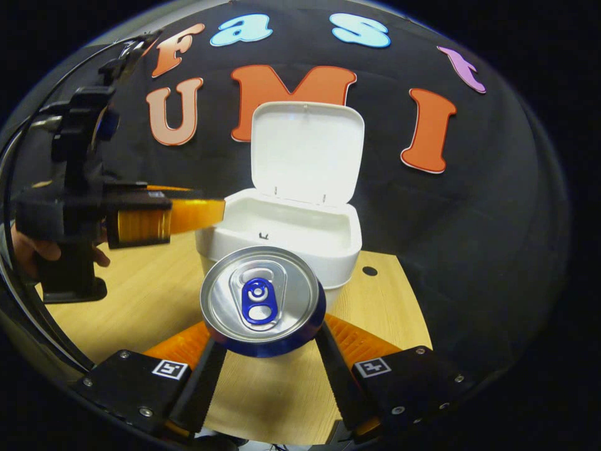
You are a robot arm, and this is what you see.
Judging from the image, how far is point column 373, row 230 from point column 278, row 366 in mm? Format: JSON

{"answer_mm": 491}

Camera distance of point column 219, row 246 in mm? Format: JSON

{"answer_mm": 189}

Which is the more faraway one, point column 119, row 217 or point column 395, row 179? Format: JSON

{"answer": "point column 395, row 179"}

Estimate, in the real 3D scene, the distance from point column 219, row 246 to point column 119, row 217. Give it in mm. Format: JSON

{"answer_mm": 112}

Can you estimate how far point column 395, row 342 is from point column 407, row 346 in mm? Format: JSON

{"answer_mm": 36}

